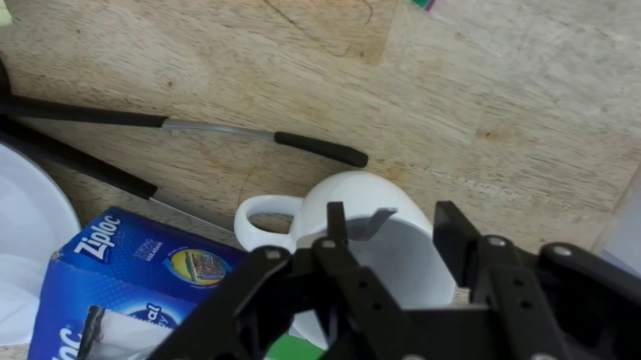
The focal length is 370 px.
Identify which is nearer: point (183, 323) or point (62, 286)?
point (183, 323)

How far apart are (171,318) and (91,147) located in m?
0.142

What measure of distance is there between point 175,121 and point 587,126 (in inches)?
12.00

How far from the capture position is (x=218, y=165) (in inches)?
11.19

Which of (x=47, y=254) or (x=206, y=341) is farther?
(x=47, y=254)

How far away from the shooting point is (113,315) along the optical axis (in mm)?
237

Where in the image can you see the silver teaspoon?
(377, 220)

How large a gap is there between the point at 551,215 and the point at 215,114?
284 mm

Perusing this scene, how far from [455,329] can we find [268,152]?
0.705ft

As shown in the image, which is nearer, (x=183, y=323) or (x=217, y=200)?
(x=183, y=323)

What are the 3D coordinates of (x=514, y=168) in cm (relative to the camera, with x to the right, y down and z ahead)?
(15.3, -1.1, 29.2)

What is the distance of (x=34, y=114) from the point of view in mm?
239

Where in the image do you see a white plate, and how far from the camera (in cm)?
[29,199], 27.4 cm

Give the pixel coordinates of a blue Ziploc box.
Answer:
(150,255)

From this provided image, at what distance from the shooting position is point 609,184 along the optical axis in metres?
0.299

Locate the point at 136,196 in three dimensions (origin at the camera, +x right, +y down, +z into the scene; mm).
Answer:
(-146, 10, 290)

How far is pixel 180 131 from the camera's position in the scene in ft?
0.898

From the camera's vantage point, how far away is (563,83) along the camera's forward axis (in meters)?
0.270

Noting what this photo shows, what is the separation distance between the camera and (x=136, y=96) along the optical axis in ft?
0.865

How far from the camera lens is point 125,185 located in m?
0.263
